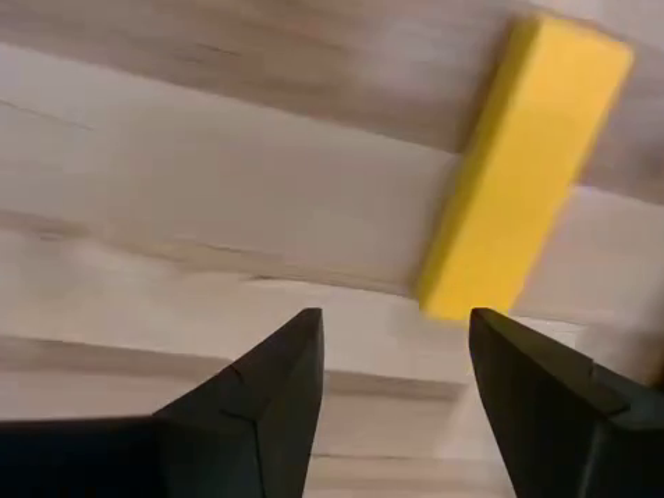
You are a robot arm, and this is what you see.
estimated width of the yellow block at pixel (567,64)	3 cm
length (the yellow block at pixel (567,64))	9 cm
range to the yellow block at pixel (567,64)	12 cm
